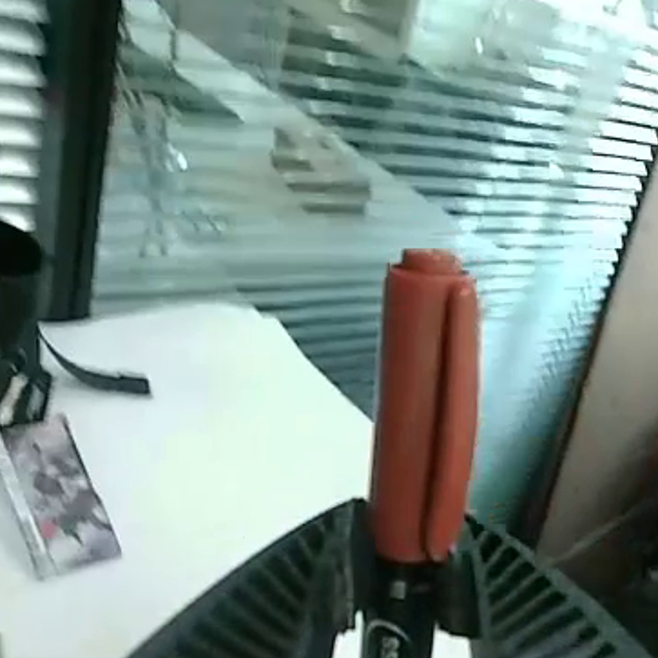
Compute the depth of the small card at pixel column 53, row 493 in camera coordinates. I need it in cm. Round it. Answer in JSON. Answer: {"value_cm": 44}
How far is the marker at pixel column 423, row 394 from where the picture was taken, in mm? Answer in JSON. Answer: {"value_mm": 120}
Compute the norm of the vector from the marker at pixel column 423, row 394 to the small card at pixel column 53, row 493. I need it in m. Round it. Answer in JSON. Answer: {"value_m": 0.38}
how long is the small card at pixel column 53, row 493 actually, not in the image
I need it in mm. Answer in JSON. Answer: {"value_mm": 81}
